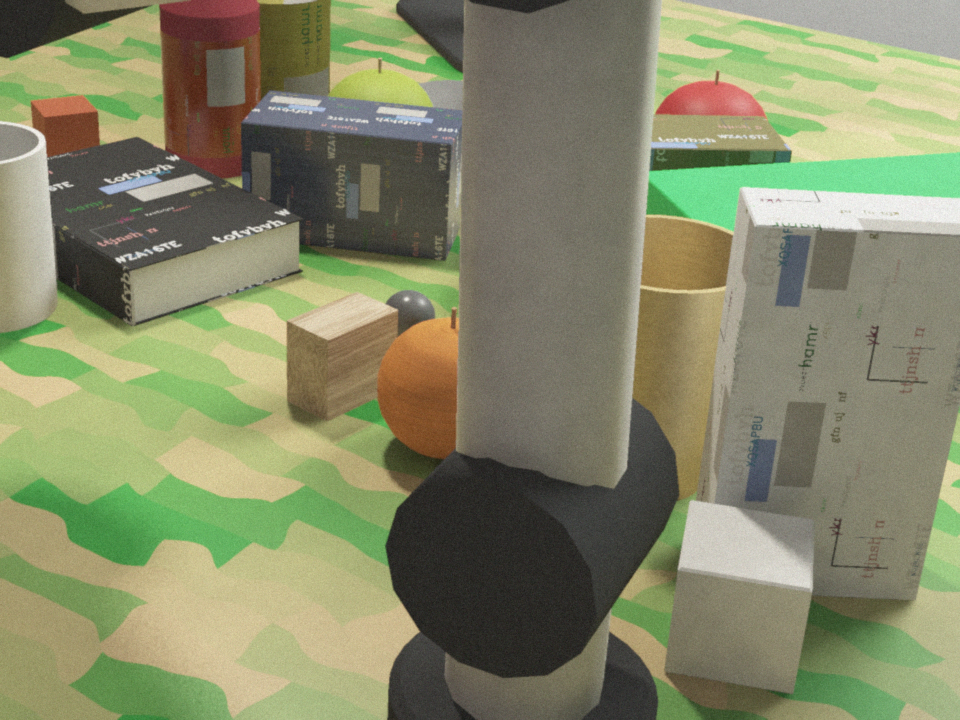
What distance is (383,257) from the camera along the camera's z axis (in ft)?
3.149

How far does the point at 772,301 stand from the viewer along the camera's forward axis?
0.605m

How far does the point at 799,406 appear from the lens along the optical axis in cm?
62.6

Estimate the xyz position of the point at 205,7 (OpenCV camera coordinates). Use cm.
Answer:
(-17.7, -22.7, 100.8)

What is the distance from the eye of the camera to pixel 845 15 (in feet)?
12.475

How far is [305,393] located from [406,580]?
0.944 feet

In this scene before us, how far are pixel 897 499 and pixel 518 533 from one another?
232 millimetres

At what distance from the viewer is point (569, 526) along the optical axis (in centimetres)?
47.4

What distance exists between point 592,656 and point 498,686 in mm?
33

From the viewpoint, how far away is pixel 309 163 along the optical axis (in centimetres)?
94.3

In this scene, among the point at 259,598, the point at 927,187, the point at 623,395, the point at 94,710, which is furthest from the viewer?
the point at 927,187

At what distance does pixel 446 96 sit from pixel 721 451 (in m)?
0.559

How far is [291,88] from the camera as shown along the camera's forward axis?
1.102 m

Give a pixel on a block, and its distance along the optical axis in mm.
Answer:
(338, 354), 768 mm

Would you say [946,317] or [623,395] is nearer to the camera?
[623,395]

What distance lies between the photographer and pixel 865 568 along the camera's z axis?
663 mm

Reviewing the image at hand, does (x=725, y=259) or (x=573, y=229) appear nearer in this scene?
(x=573, y=229)

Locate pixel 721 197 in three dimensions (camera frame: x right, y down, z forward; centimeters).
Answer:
(13.5, -9.1, 87.2)
